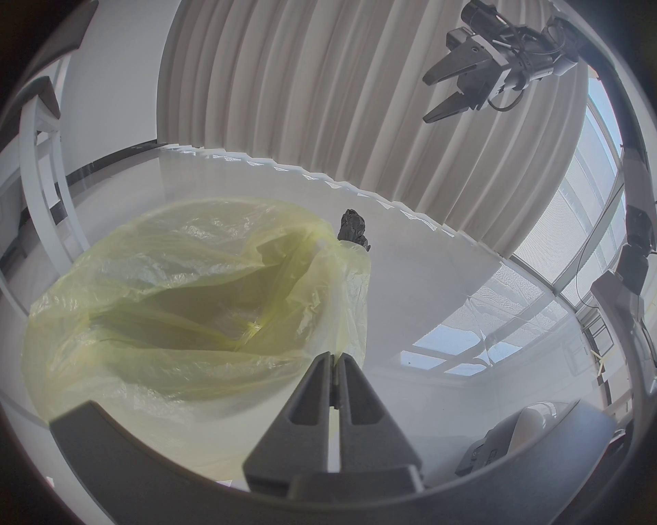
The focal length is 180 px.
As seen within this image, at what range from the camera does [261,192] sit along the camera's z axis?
30.88 inches

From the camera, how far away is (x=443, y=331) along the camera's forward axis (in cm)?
44.5

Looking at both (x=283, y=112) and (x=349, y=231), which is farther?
(x=283, y=112)

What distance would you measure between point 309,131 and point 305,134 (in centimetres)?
4.4

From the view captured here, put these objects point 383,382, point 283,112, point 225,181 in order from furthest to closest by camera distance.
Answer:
point 283,112 > point 225,181 > point 383,382

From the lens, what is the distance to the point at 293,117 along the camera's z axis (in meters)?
0.930

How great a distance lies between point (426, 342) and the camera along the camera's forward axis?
1.327 feet

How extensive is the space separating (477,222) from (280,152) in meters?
1.464

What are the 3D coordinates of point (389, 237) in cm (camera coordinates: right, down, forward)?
(27.8, -11.8, 77.4)

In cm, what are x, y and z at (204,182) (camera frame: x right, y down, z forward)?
(-63.6, -41.9, 74.5)

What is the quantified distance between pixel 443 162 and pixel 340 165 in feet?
2.175

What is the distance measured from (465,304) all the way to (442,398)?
40.8cm

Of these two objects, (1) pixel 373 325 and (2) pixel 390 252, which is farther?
(2) pixel 390 252

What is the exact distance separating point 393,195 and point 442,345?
0.965m

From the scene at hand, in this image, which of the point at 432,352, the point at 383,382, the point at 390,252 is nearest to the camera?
the point at 383,382

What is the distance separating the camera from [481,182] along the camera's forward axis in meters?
0.841

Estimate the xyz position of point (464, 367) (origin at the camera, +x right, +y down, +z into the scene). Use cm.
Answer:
(37.2, 28.5, 36.4)

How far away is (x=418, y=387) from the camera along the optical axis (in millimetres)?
310

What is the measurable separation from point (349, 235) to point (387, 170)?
869 millimetres

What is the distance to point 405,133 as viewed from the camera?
870mm

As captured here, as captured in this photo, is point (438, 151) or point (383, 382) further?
point (438, 151)

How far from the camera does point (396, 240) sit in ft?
2.531

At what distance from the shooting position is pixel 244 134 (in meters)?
1.056
